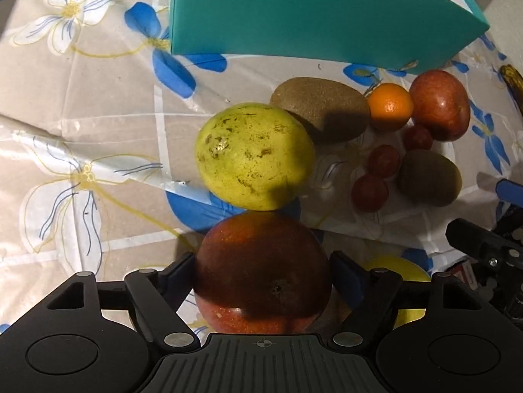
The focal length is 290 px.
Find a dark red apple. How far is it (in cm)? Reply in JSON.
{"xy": [263, 270], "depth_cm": 11.0}
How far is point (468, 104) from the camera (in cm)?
21.4
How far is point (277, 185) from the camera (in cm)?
13.6
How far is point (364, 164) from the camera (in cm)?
21.5
